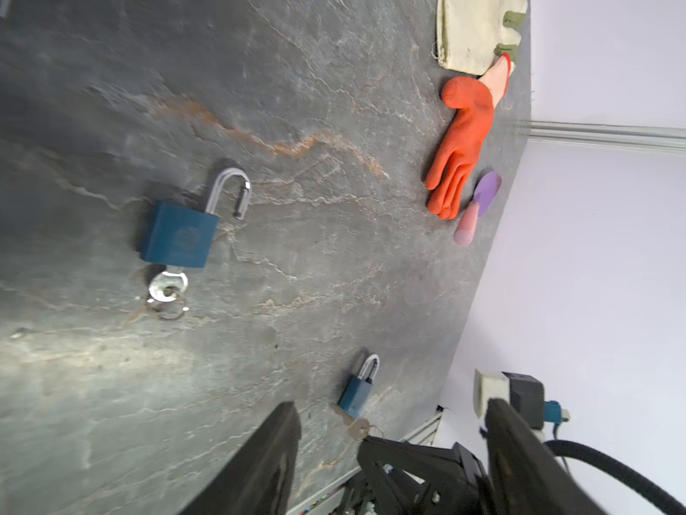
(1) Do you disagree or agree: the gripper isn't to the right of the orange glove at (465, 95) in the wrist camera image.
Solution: agree
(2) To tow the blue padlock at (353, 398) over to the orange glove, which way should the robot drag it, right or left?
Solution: right
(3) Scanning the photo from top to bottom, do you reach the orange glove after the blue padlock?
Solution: no
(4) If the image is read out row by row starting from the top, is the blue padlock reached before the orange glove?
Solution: no
